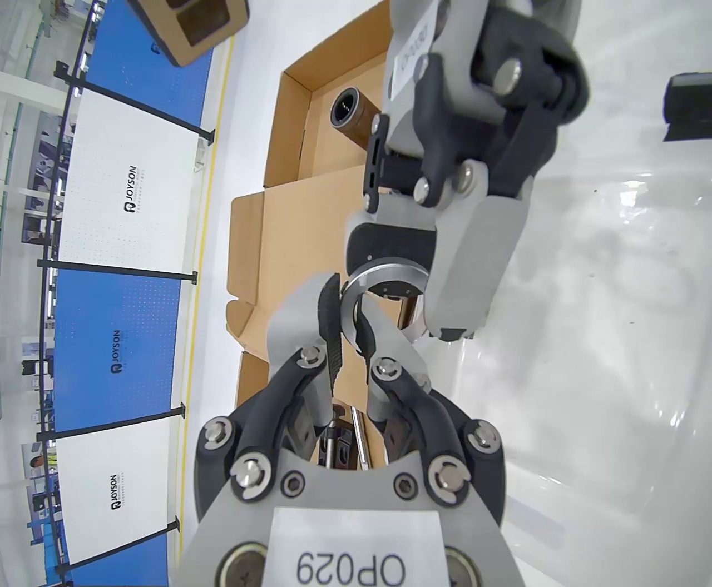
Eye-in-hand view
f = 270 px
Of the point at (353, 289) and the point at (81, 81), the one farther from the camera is the point at (81, 81).
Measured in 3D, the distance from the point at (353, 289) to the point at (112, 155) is 10 feet.
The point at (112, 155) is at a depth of 7 feet.
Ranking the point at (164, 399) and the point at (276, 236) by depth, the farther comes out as the point at (164, 399).
